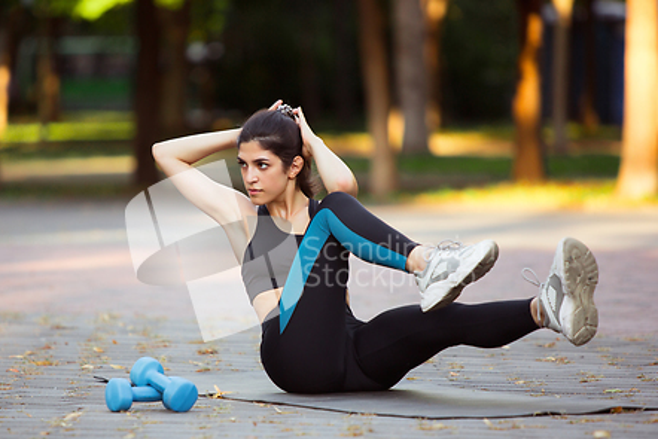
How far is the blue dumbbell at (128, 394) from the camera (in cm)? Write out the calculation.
Endpoints: (104, 394), (161, 395)
Actual span: about 26.5 cm
Span in pixels = sqrt((161 - 104)^2 + (395 - 394)^2) = 57 px
Focal length: about 1910 px
Depth = focal length * actual span / span in pixels = 1910 * 26.5 / 57 = 888.0 cm
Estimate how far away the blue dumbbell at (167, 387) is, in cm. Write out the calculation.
Endpoints: (133, 365), (194, 404)
Actual span: about 33.8 cm
Span in pixels = sqrt((194 - 133)^2 + (404 - 365)^2) = 72 px
Depth = focal length * actual span / span in pixels = 1910 * 33.8 / 72 = 896.6 cm
